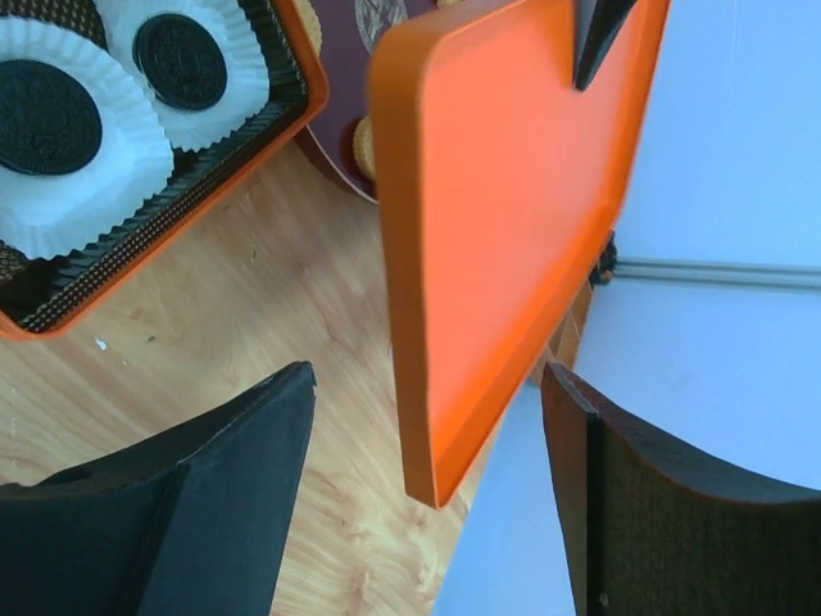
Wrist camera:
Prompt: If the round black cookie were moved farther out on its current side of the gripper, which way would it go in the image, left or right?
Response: Left.

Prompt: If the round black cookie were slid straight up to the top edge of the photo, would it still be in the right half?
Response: No.

